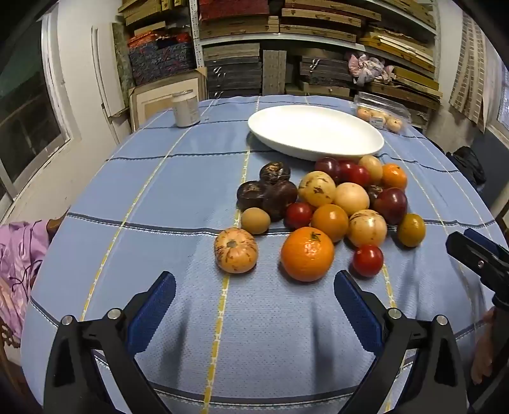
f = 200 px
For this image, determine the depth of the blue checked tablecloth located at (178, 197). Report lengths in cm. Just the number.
25.1
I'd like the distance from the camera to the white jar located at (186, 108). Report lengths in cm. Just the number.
39.6
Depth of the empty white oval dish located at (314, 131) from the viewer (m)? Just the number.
0.365
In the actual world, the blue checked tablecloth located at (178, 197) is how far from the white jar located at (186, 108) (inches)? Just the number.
11.1
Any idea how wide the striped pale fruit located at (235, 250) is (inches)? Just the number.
1.5
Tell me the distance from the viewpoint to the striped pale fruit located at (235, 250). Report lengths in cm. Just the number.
15.8
